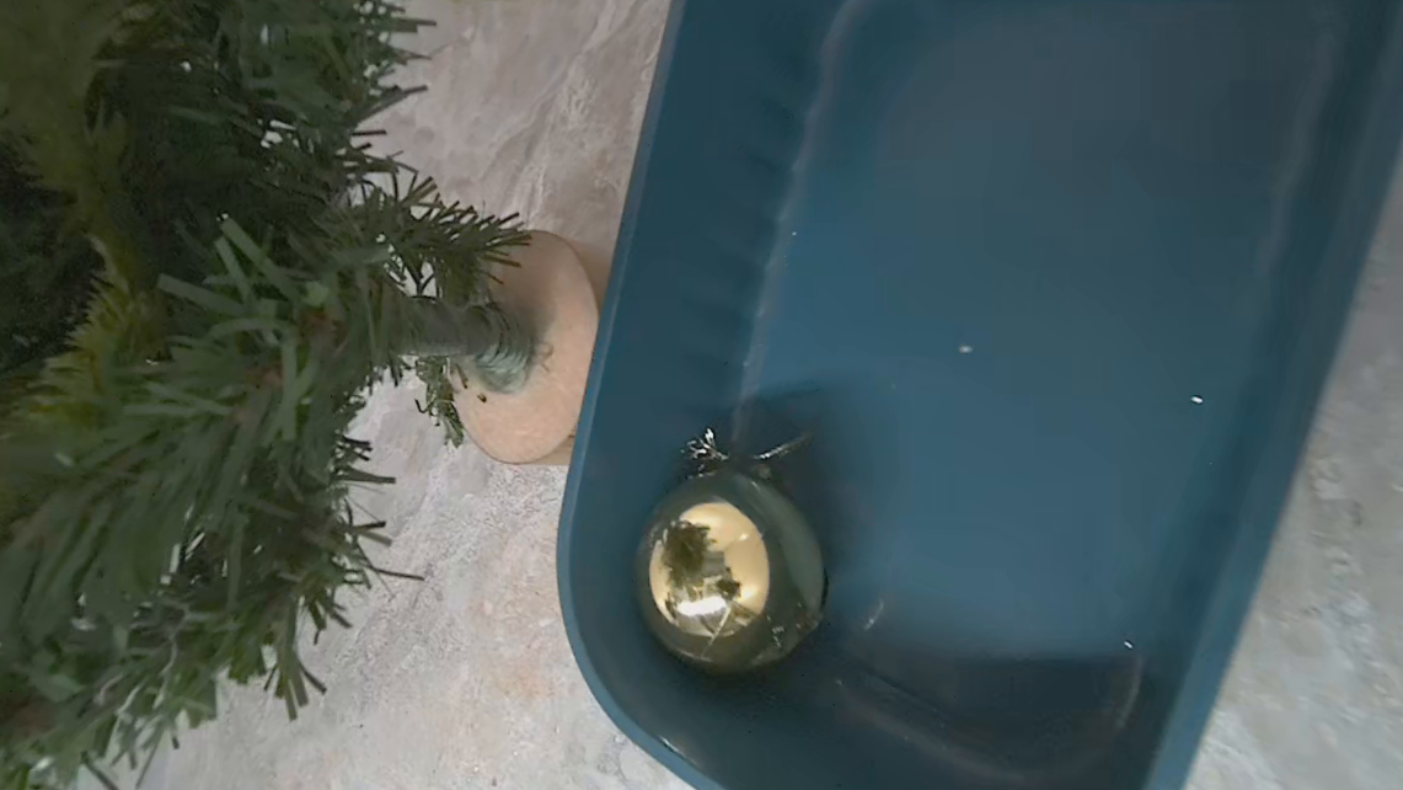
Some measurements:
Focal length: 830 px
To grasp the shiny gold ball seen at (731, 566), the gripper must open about 5.4 cm.
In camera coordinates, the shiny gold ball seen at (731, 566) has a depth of 23.7 cm.
